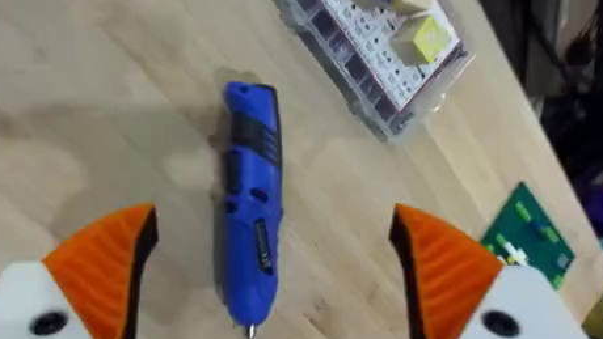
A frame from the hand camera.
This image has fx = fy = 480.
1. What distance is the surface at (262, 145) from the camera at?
I'd estimate 38.6 cm.
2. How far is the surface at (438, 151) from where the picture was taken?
Somewhere near 54.9 cm.
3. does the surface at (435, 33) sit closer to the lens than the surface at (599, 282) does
Yes
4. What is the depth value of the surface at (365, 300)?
It's 52.5 cm away.
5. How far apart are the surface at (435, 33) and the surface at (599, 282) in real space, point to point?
Roughly 56.7 cm in a straight line.
